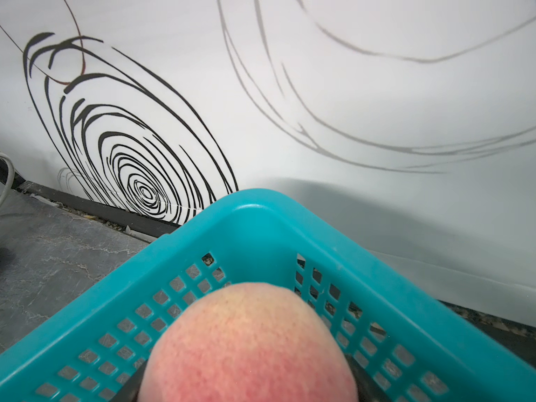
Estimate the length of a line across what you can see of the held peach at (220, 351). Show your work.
Physical size ≈ 5.8 cm
Edge pixels: (151, 351), (341, 351)
Apparent size = 341 - 151 = 190 px
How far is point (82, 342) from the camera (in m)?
0.12
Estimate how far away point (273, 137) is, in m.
0.18
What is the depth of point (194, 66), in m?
0.17
